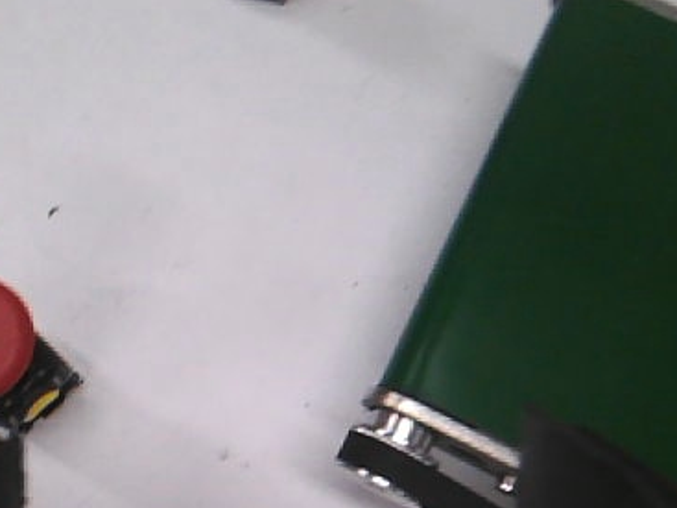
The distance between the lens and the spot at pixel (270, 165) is 35cm.
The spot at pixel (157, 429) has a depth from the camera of 32cm.
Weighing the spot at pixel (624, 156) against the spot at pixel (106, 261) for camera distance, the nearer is the spot at pixel (624, 156).
